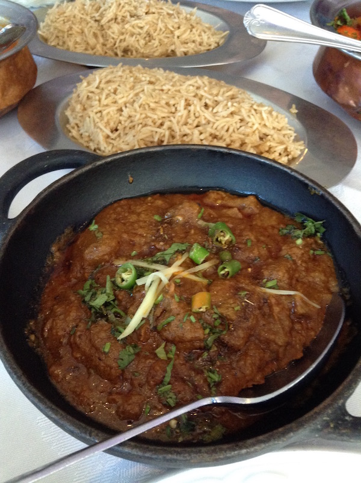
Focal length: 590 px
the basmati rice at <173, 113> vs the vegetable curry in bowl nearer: the vegetable curry in bowl
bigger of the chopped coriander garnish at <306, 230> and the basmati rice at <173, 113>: the basmati rice
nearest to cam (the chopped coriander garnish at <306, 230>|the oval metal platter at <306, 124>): the chopped coriander garnish
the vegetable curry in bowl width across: 150mm
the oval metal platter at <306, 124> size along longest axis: 240mm
